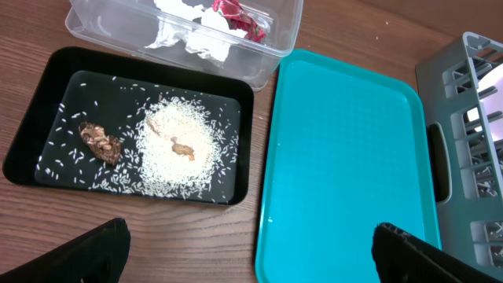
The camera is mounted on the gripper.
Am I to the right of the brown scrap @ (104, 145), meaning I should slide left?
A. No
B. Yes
B
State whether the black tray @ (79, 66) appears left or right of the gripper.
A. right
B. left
B
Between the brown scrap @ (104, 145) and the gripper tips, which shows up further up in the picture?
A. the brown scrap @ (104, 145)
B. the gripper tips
A
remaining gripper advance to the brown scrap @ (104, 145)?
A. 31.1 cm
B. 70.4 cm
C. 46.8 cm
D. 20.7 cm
D
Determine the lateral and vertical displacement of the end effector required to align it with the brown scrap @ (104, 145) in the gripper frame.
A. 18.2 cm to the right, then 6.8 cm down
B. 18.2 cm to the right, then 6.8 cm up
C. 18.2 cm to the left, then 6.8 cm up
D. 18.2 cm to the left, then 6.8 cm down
D
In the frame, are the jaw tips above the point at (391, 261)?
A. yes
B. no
A
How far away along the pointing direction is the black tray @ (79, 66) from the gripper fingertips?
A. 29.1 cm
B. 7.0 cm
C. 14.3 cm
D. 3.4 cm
A
